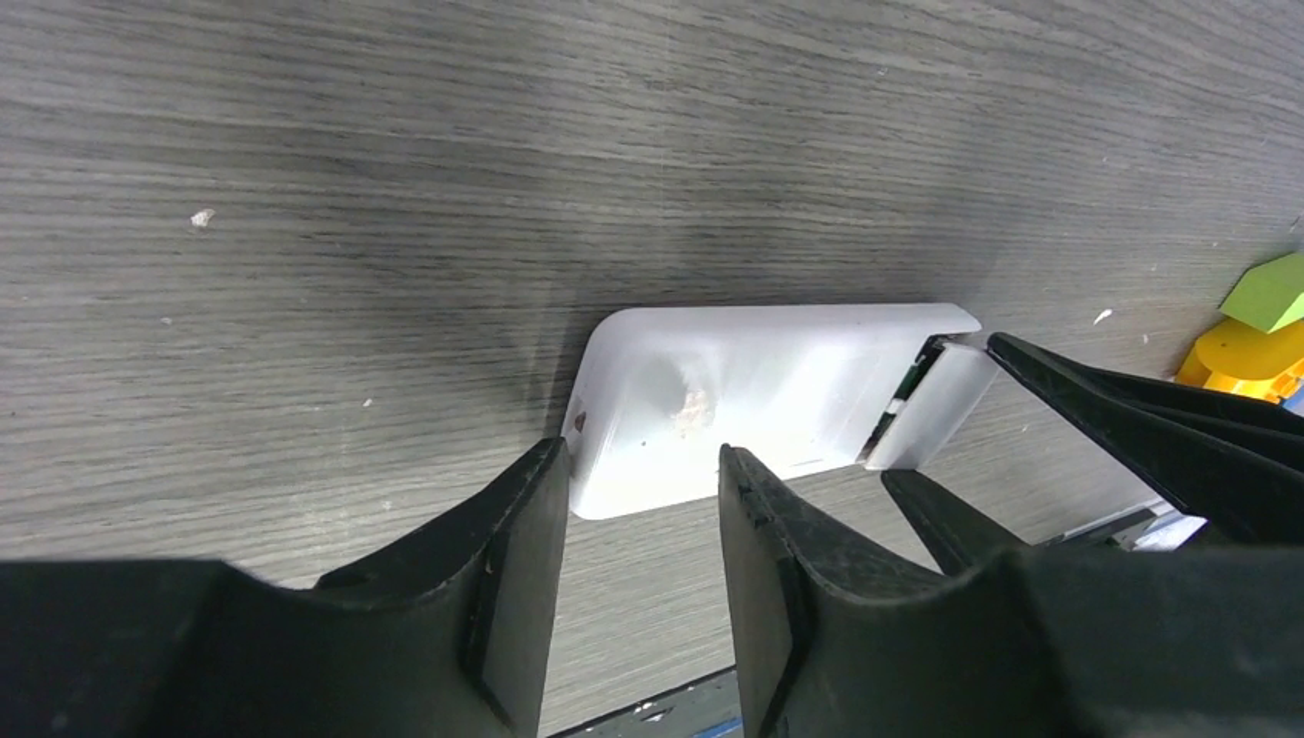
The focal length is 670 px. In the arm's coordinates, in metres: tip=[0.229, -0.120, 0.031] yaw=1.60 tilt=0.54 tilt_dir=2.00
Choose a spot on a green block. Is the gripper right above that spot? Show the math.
Green block: at (1264, 300)
Going straight down, the gripper lands at: (629, 441)
Gap right in the image ≈ 0.355 m
Gap up in the image ≈ -0.068 m (measured in the arm's xy plane; from this camera angle, the point appears above the landing spot)
Image right, in the arm's axes = (cos(yaw), sin(yaw)) = (cos(1.60), sin(1.60)) = (-0.029, 1.000)
Image up, in the arm's axes = (-sin(yaw), cos(yaw)) = (-1.000, -0.029)
Move = gap right * image right + gap up * image up = 0.355 * (-0.029, 1.000) + (-0.068) * (-1.000, -0.029) = (0.058, 0.357) m
Goal = tip + move = (0.229, -0.120) + (0.058, 0.357) = (0.287, 0.237) m
Distance to move = sqrt(0.058^2 + 0.357^2) = 0.362 m
Lined up (within 0.02 m)? 0.362 >= 0.02, so no
